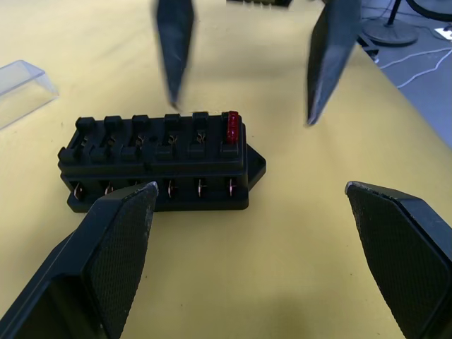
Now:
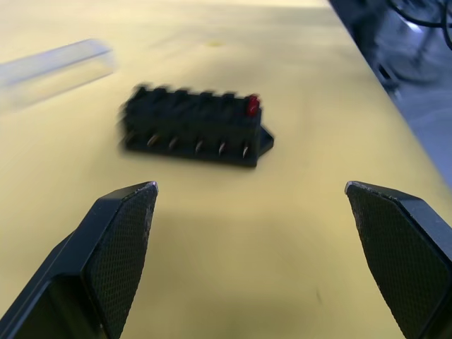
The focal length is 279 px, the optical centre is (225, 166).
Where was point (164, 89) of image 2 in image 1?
[115, 119]
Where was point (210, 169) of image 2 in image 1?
[190, 216]
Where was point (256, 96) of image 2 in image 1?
[235, 113]
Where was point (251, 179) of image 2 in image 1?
[245, 221]
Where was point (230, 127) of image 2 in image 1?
[207, 162]
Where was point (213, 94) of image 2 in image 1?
[179, 119]
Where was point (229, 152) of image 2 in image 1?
[211, 189]
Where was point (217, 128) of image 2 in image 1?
[191, 166]
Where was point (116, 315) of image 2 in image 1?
on the gripper
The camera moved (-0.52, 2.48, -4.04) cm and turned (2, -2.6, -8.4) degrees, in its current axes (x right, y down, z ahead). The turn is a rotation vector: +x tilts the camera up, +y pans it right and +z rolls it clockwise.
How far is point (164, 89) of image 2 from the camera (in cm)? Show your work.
Match in image 1: (115, 119)
Lens distortion: small
With the camera's turn undone = (115, 119) rotated by (-2, 2.6, 8.4) degrees = (137, 115)
Parallax in x = 137 - 164 = -27 px
Pixels from centre = 137 - 225 = -88 px
Depth = (focal length * move right - pixels from centre * move ahead) / parallax = (279 * (-0.52) - (-88) * (-4.04)) / (-27) = (-145.08 - 355.52) / (-27) = -500.6 / (-27) = 18.5 cm
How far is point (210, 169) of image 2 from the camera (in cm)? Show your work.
Match in image 1: (190, 216)
Lens distortion: small
With the camera's turn undone = (190, 216) rotated by (-2, 2.6, 8.4) degrees = (195, 221)
Parallax in y = 221 - 169 = 52 px
Pixels from centre = 221 - 166 = 55 px
Depth = (focal length * move down - pixels from centre * move ahead) / parallax = (279 * 2.48 - 55 * (-4.04)) / 52 = (691.92 - (-222.2)) / 52 = 914.12 / 52 = 17.6 cm
